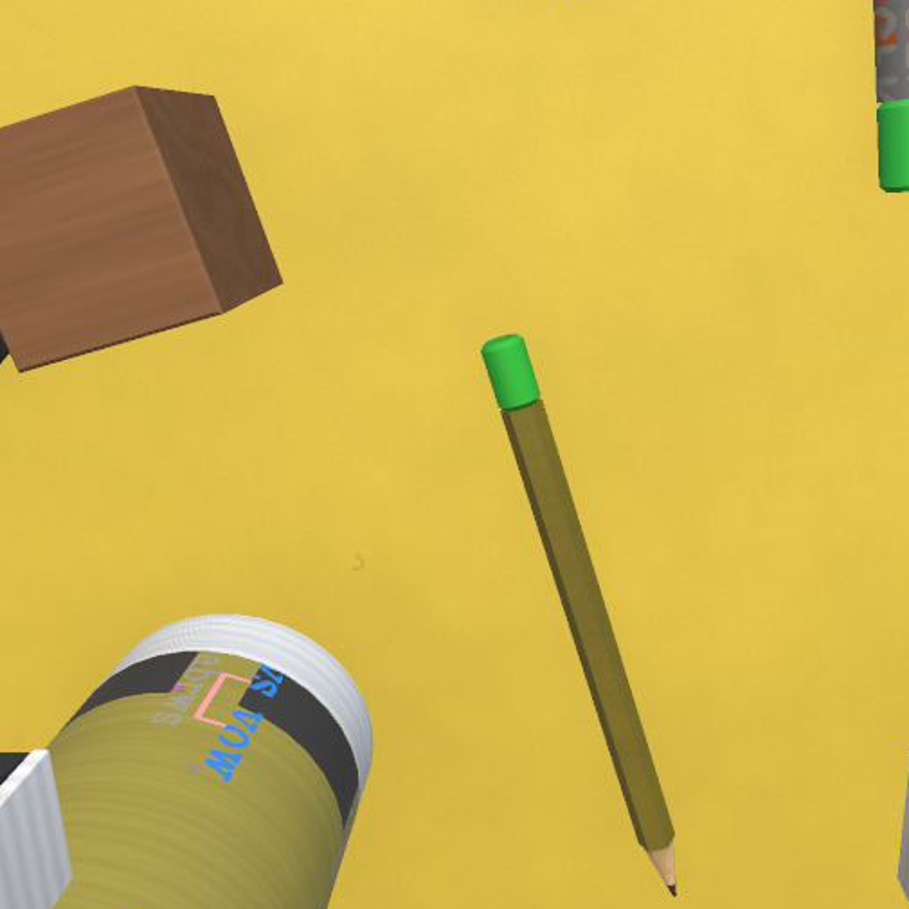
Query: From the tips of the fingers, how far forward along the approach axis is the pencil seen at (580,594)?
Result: 8.7 centimeters.
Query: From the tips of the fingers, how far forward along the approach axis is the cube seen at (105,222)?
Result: 6.0 centimeters.
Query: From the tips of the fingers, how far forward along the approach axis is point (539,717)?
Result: 9.5 centimeters.
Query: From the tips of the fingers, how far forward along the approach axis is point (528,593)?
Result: 9.5 centimeters.
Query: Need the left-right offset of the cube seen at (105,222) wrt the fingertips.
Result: 5.9 centimeters to the left.
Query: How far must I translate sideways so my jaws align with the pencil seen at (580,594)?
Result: 1.1 centimeters to the right.
